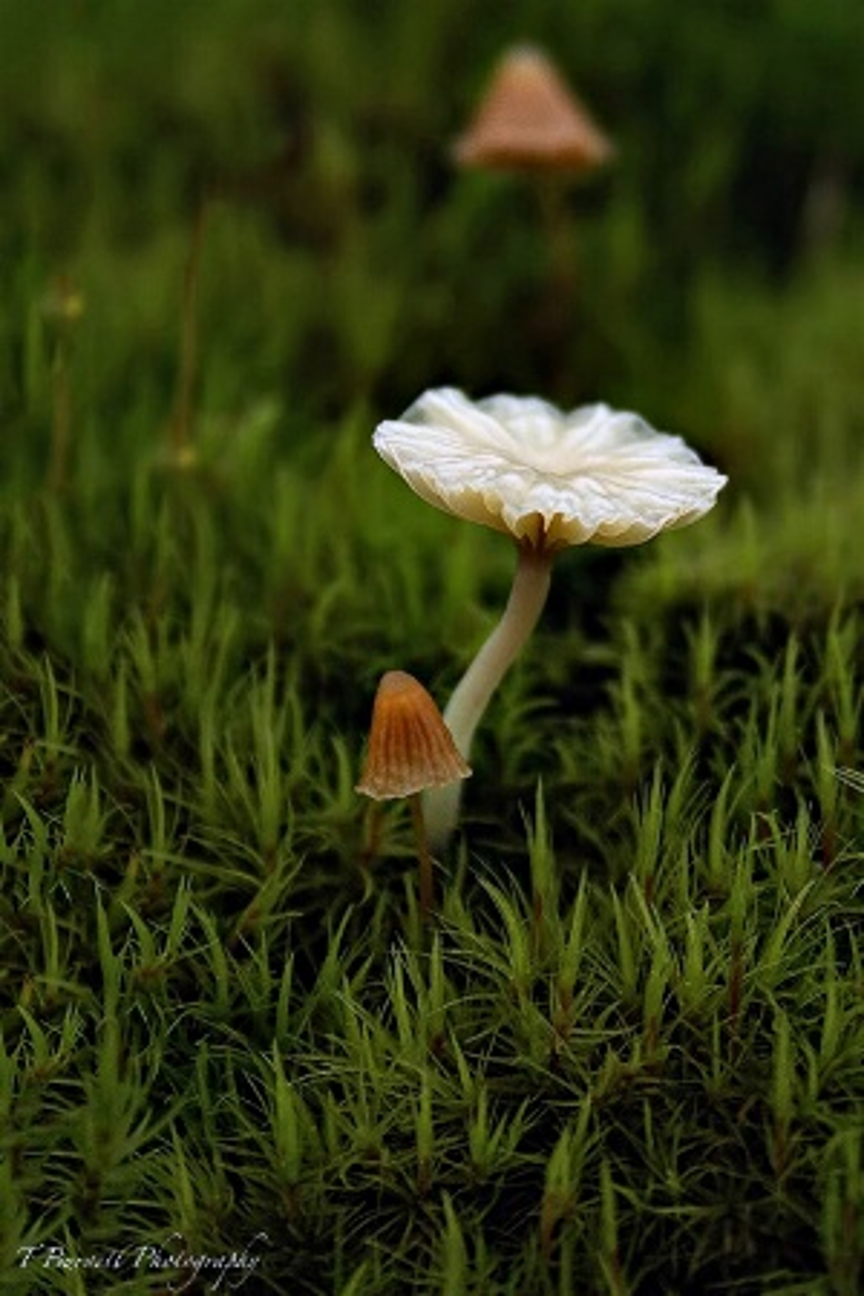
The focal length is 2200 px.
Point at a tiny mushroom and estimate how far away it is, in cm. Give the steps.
Location: (534, 505)
Endpoints: (430, 839), (586, 407)
Apparent span = sqrt((586 - 430)^2 + (839 - 407)^2) = 459 px
Physical span: about 2.5 cm
Distance from the camera = focal length * physical span / apparent span = 2200 * 2.5 / 459 = 12.0 cm
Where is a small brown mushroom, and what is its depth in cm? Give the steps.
Location: (410, 758)
Endpoints: (398, 672), (427, 914)
Apparent span = sqrt((427 - 398)^2 + (914 - 672)^2) = 244 px
Physical span: about 1.3 cm
Distance from the camera = focal length * physical span / apparent span = 2200 * 1.3 / 244 = 11.7 cm
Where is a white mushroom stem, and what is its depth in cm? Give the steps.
Location: (488, 681)
Endpoints: (430, 842), (542, 548)
Apparent span = sqrt((542 - 430)^2 + (842 - 548)^2) = 315 px
Physical span: about 1.8 cm
Distance from the camera = focal length * physical span / apparent span = 2200 * 1.8 / 315 = 12.6 cm
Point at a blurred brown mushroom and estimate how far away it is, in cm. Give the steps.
Location: (548, 159)
Endpoints: (519, 47), (565, 375)
Apparent span = sqrt((565 - 519)^2 + (375 - 47)^2) = 331 px
Physical span: about 2.5 cm
Distance from the camera = focal length * physical span / apparent span = 2200 * 2.5 / 331 = 16.6 cm
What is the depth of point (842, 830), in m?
0.122
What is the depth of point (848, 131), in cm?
19.3
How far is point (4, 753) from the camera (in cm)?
12.6
